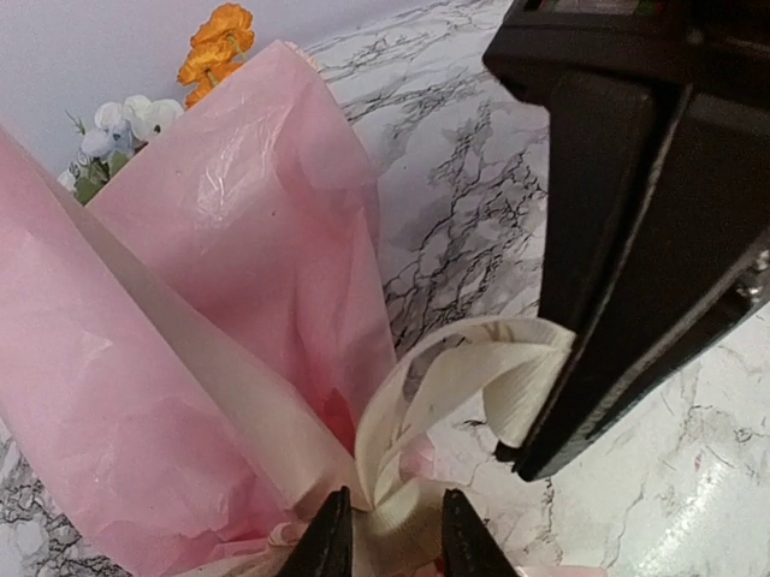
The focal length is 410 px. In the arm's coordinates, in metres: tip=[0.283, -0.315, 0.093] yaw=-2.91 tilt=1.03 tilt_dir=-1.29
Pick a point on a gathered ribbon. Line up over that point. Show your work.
Gathered ribbon: at (445, 372)
Going straight down, the gripper lands at: (396, 507)
Offset right in the picture ≈ 0.014 m
Offset up in the picture ≈ 0.023 m
Picture right, in the arm's axes = (cos(yaw), sin(yaw)) = (cos(-2.91), sin(-2.91)) = (-0.973, -0.230)
Picture up, in the arm's axes = (-sin(yaw), cos(yaw)) = (0.230, -0.973)
Move = offset right · picture right + offset up · picture up = 0.014 · (-0.973, -0.230) + 0.023 · (0.230, -0.973) = (-0.008, -0.026) m
Target = tip + move = (0.283, -0.315) + (-0.008, -0.026) = (0.275, -0.341) m
Distance to move = √((-0.008)² + (-0.026)²) = 0.027 m
Lined up already (within 0.02 m)? 0.027 ≥ 0.02, so no
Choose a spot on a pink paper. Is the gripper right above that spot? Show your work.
Pink paper: at (241, 241)
Going straight down, the gripper lands at: (396, 507)
Offset right in the picture ≈ -0.080 m
Offset up in the picture ≈ 0.126 m
Picture right, in the arm's axes = (cos(yaw), sin(yaw)) = (cos(-2.91), sin(-2.91)) = (-0.973, -0.230)
Picture up, in the arm's axes = (-sin(yaw), cos(yaw)) = (0.230, -0.973)
Move = offset right · picture right + offset up · picture up = -0.080 · (-0.973, -0.230) + 0.126 · (0.230, -0.973) = (0.107, -0.104) m
Target = tip + move = (0.283, -0.315) + (0.107, -0.104) = (0.390, -0.419) m
Distance to move = √(0.107² + (-0.104)²) = 0.149 m
Lined up (within 0.02 m)? 0.149 ≥ 0.02, so no
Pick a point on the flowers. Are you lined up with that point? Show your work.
Flowers: at (214, 42)
Going straight down, the gripper lands at: (396, 507)
Offset right in the picture ≈ -0.168 m
Offset up in the picture ≈ 0.373 m
Picture right, in the arm's axes = (cos(yaw), sin(yaw)) = (cos(-2.91), sin(-2.91)) = (-0.973, -0.230)
Picture up, in the arm's axes = (-sin(yaw), cos(yaw)) = (0.230, -0.973)
Move = offset right · picture right + offset up · picture up = -0.168 · (-0.973, -0.230) + 0.373 · (0.230, -0.973) = (0.249, -0.324) m
Target = tip + move = (0.283, -0.315) + (0.249, -0.324) = (0.532, -0.639) m
Distance to move = √(0.249² + (-0.324)²) = 0.409 m
Lined up (within 0.02 m)? 0.409 ≥ 0.02, so no
